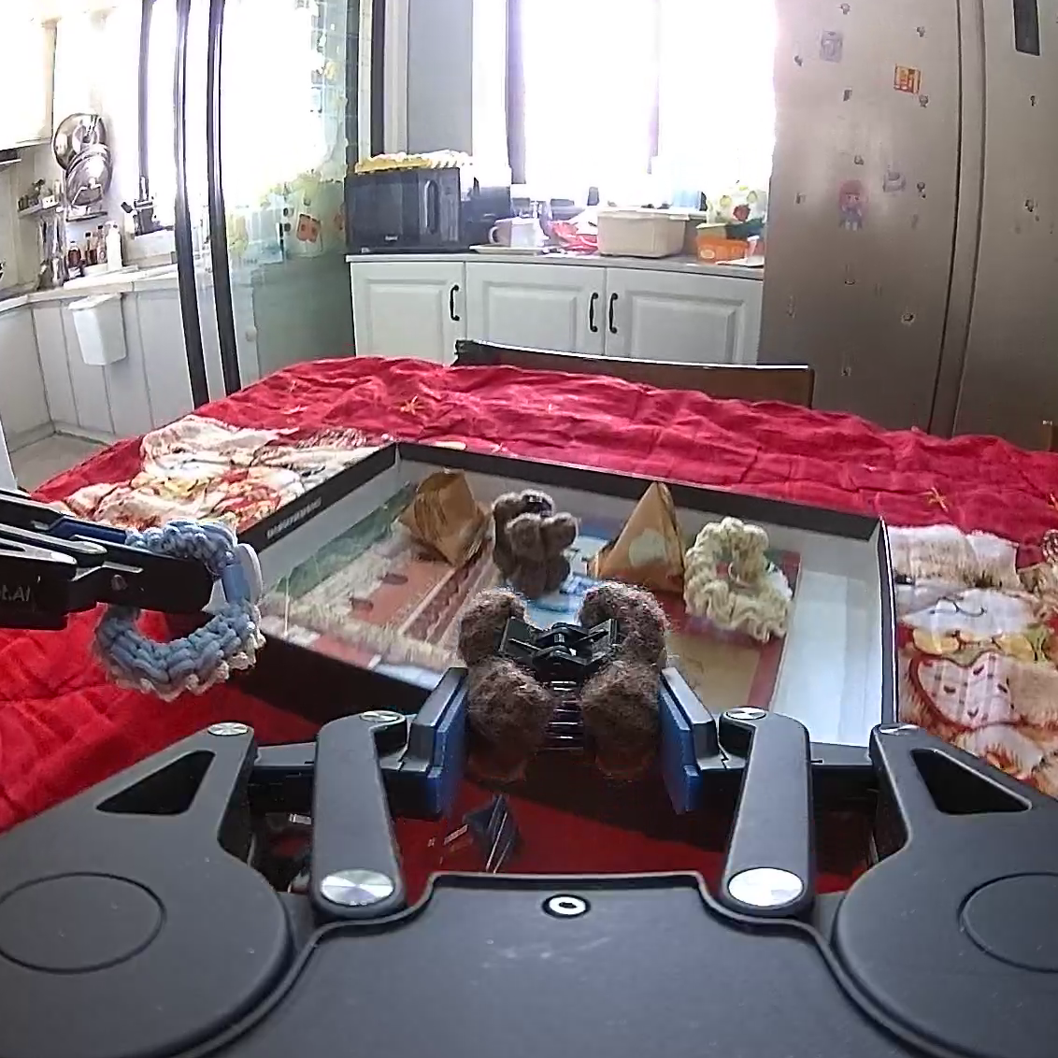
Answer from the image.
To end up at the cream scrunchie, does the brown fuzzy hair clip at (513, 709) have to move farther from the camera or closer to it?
Farther.
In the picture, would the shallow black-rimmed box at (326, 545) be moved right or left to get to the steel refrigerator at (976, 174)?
Right.
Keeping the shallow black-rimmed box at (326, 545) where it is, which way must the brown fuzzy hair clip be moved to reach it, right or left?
Left.
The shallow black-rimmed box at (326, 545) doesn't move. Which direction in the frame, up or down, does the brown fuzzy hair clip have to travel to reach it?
Up.
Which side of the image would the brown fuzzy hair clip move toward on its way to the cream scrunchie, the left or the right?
Right.
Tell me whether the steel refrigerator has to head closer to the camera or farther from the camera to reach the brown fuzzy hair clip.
Closer.
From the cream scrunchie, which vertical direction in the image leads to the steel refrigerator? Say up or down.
Up.
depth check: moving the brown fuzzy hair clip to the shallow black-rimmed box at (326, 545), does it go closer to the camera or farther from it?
Farther.
